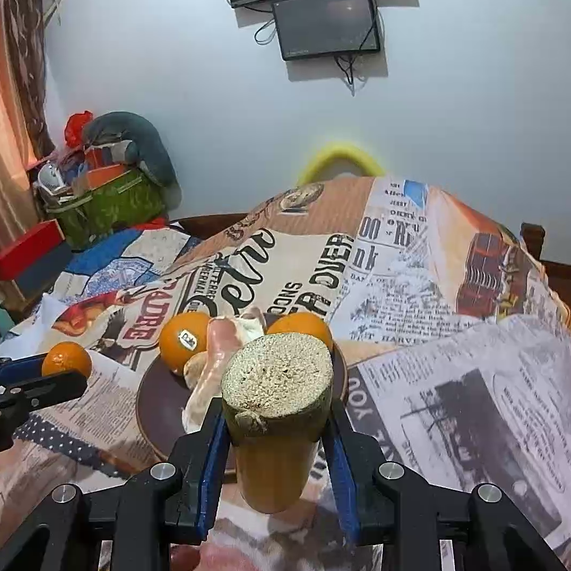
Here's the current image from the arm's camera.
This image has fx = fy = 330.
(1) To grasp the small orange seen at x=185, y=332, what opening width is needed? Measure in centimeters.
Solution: 6.1 centimeters
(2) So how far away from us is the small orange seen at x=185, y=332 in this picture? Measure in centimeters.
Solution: 29.7 centimeters
